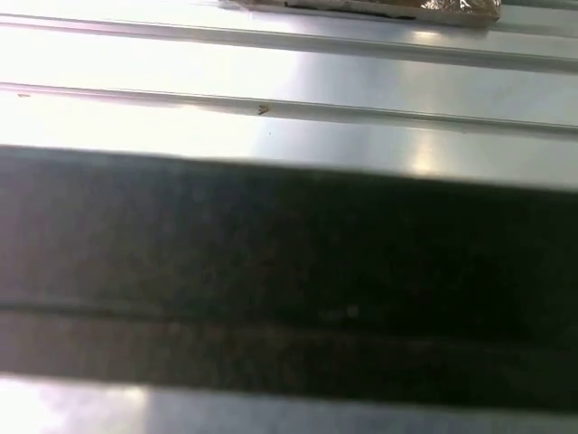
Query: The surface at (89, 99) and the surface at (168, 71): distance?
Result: 4.6 cm.
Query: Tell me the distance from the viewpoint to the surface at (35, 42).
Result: 19.9 cm.
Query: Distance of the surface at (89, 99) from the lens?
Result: 19.8 cm.
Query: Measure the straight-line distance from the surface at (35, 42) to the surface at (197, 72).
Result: 9.2 cm.
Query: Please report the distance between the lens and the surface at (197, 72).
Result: 20.1 cm.
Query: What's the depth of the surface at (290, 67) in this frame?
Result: 20.3 cm.
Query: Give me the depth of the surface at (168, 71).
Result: 20.1 cm.
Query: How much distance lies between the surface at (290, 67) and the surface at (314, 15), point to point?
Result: 3.3 cm.
